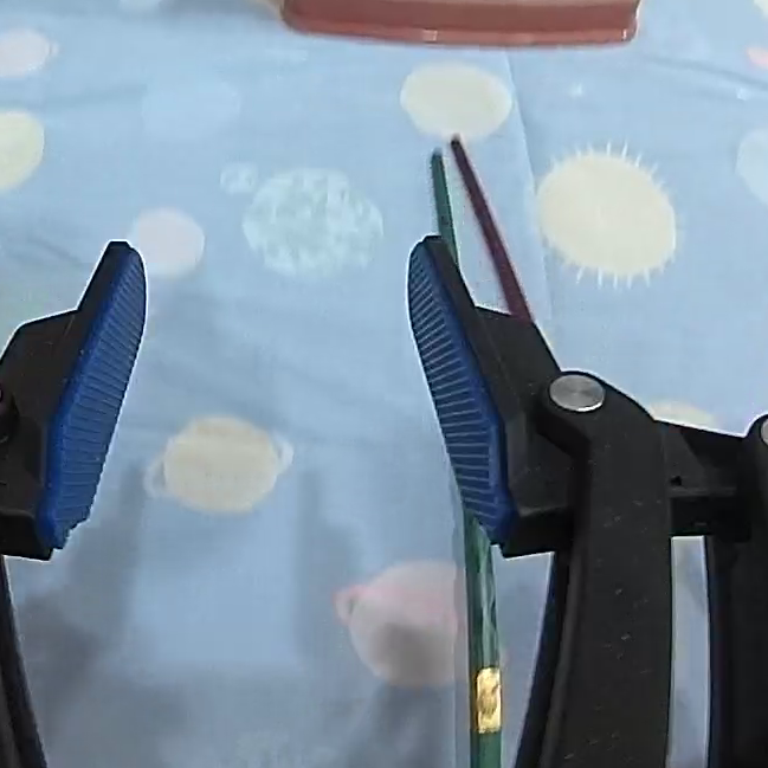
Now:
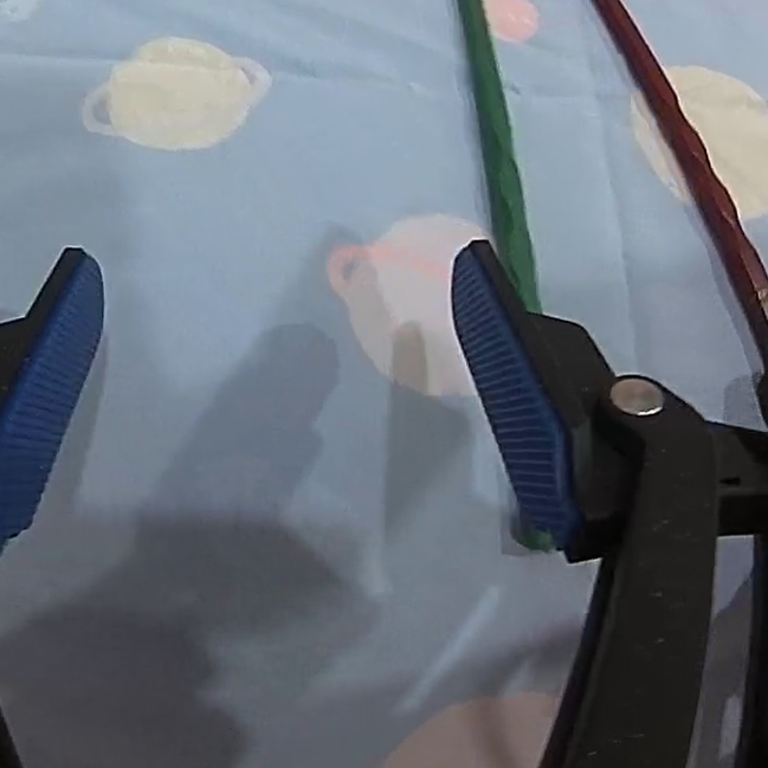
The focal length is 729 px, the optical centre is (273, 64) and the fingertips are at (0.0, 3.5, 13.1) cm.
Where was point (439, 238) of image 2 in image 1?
[424, 576]
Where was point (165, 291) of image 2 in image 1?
[205, 612]
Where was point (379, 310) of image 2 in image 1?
[375, 629]
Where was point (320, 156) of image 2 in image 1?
[332, 516]
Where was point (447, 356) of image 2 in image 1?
[429, 651]
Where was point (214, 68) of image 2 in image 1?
[248, 442]
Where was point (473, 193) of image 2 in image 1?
[453, 546]
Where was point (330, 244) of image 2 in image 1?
[338, 584]
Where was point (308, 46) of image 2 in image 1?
[325, 418]
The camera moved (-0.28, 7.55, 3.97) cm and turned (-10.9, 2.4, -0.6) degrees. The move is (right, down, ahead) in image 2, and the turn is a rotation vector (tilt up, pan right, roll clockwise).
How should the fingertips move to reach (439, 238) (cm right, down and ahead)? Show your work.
In image 1: (424, 576)
Lens distortion: too large to triangulate
Estimated depth ≈ 15.8 cm
Right of the camera ≈ 3.7 cm
Down from the camera ≈ 3.9 cm
From the fingertips = (right, down, depth) − fingertips = (3.7, 3.9, 15.8) − (0.0, 3.5, 13.1) = (3.7, 0.4, 2.7) cm
Between the fingers? no
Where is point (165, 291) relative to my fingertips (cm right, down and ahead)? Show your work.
In image 1: (205, 612)
Lens distortion: too large to triangulate
Estimated depth ≈ 14.8 cm
Right of the camera ≈ -2.3 cm
Down from the camera ≈ 4.8 cm
From the fingertips = (right, down, depth) − fingertips = (-2.3, 4.8, 14.8) − (0.0, 3.5, 13.1) = (-2.3, 1.3, 1.7) cm
Between the fingers? maybe
